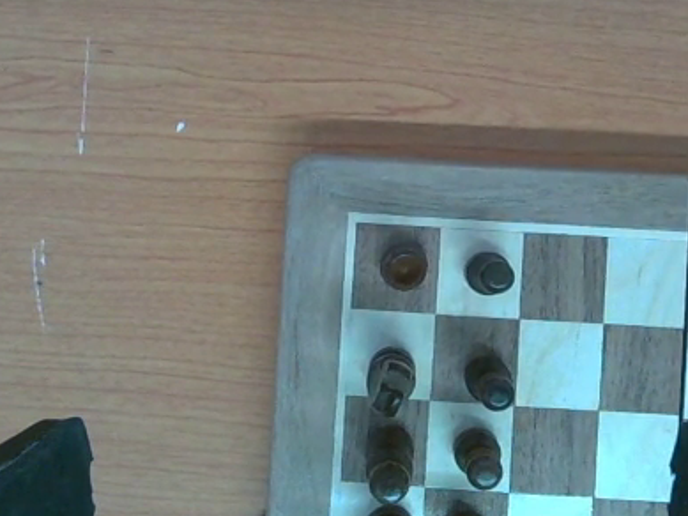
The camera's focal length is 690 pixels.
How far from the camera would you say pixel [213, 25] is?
approx. 0.271m
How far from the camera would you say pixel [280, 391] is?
approx. 0.250m
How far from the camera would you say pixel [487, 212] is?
approx. 0.242m
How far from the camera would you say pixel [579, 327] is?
approx. 0.242m
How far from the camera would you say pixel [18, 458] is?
approx. 0.081m
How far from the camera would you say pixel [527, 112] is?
approx. 0.264m
